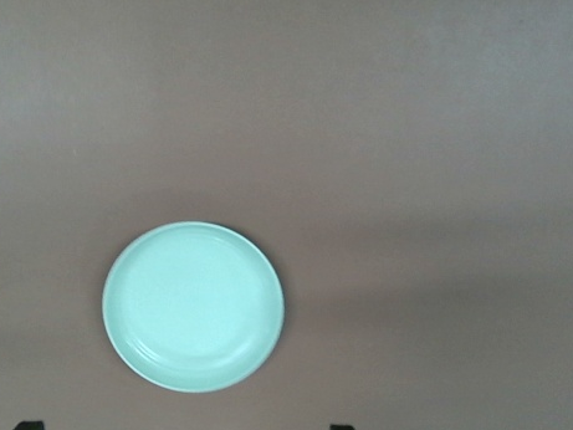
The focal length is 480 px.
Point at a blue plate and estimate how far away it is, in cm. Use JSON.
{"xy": [193, 296], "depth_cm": 55.0}
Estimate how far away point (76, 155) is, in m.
0.516
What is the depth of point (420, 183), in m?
0.522
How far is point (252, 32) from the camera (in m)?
0.485
